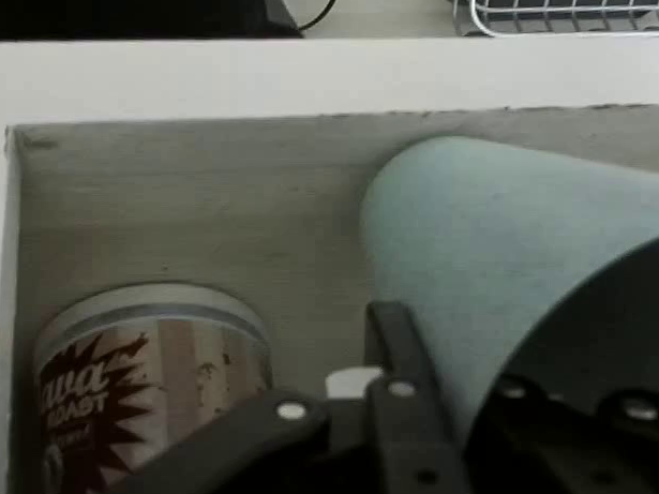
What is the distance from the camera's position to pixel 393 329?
154 millimetres

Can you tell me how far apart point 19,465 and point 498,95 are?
20.6 cm

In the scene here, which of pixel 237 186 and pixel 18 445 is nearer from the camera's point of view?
pixel 237 186

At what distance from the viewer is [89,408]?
0.813 ft

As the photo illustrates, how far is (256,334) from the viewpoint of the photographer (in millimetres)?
288

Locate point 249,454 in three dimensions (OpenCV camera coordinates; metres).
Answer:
(-0.011, 0.029, 0.108)

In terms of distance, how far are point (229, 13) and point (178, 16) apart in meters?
0.028

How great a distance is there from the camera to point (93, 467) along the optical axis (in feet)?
0.777

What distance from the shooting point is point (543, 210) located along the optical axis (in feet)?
0.495

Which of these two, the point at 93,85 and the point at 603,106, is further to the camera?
the point at 603,106

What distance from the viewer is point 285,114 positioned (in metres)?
0.233

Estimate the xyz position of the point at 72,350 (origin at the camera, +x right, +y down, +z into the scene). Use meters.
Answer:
(-0.088, 0.036, 0.262)

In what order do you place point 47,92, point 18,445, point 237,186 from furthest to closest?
point 18,445, point 237,186, point 47,92

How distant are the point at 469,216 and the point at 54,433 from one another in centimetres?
16.2

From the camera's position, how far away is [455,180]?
19.5cm

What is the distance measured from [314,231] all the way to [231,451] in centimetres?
16.8

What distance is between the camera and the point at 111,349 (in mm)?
257
